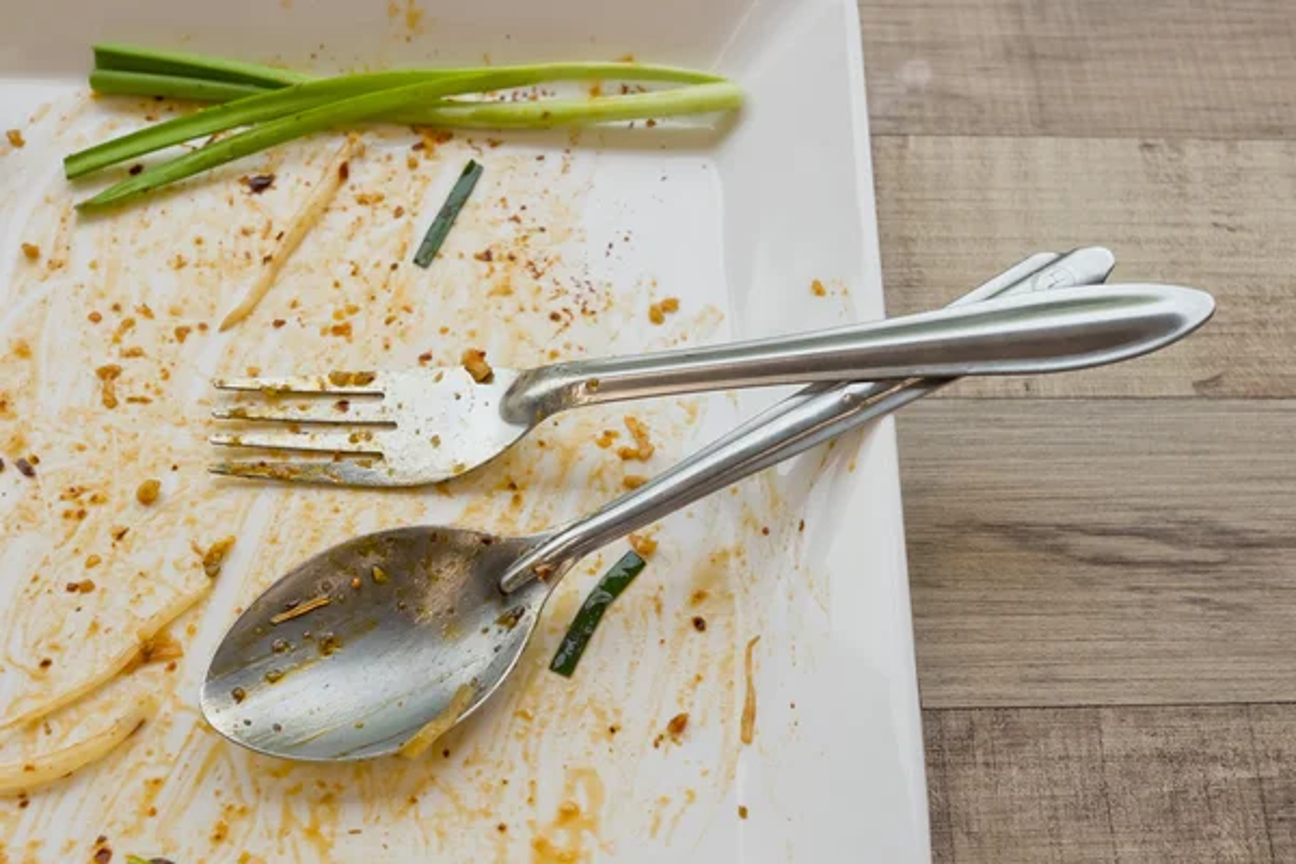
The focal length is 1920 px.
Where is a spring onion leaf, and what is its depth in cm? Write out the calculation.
Position in the image: (426, 115)
Endpoints: (63, 160), (737, 96)
Apparent span = √((737 − 63)² + (160 − 96)²) = 677 px
Actual span ≈ 13.9 cm
Depth = focal length × actual span / apparent span = 1920 × 13.9 / 677 = 39.4 cm
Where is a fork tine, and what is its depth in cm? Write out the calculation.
Position in the image: (314, 474)
Endpoints: (210, 467), (407, 480)
Apparent span = √((407 − 210)² + (480 − 467)²) = 197 px
Actual span ≈ 3.7 cm
Depth = focal length × actual span / apparent span = 1920 × 3.7 / 197 = 36.1 cm
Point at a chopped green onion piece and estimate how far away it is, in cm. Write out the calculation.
Position in the image: (191, 65)
Endpoints: (96, 55), (309, 78)
Apparent span = √((309 − 96)² + (78 − 55)²) = 214 px
Actual span ≈ 4.5 cm
Depth = focal length × actual span / apparent span = 1920 × 4.5 / 214 = 40.4 cm
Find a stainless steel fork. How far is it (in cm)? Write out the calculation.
Position in the image: (521, 400)
Endpoints: (219, 443), (1212, 305)
Apparent span = √((1212 − 219)² + (443 − 305)²) = 1003 px
Actual span ≈ 18.4 cm
Depth = focal length × actual span / apparent span = 1920 × 18.4 / 1003 = 35.2 cm
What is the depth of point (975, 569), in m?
0.38
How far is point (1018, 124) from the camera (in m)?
0.43
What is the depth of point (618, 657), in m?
0.35
